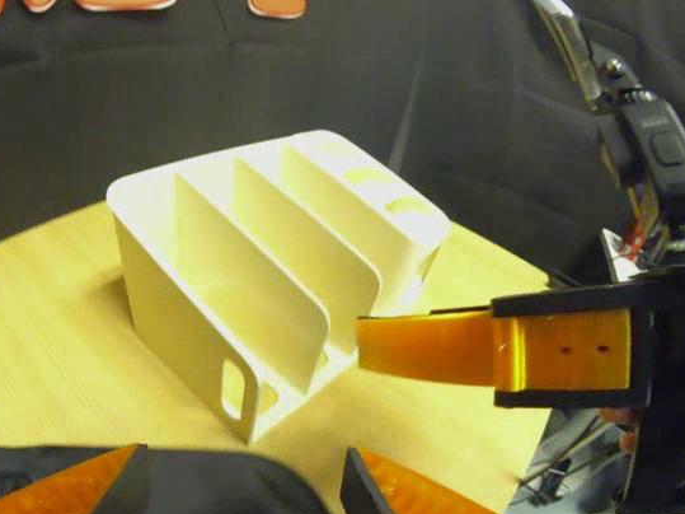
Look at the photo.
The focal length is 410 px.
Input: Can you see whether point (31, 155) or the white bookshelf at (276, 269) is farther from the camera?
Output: Point (31, 155)
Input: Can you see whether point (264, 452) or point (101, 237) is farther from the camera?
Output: Point (101, 237)
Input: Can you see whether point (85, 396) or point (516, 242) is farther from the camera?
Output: Point (516, 242)
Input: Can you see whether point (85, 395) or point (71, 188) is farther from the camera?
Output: Point (71, 188)
